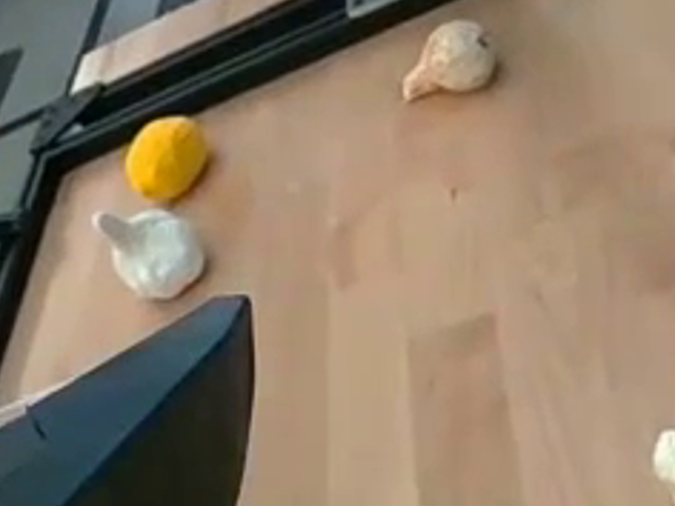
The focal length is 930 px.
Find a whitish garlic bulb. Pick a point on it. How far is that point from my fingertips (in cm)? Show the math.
Where the fingertips would meet: at (488, 351), depth ≈ 11.0 cm
Whitish garlic bulb: at (155, 253), depth ≈ 57.2 cm
Forward = object depth − fingertip depth = 57.2 − 11.0 = 46.2 cm
Right of the fingertips ≈ -16.2 cm
Down from the fingertips ≈ 2.0 cm
Distance = √(forward² + right² + down²) = √(46.2² + (-16.2)² + 2.0²) = 49.0 cm
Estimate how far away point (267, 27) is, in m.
0.740
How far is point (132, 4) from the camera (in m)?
3.309
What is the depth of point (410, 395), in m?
0.453
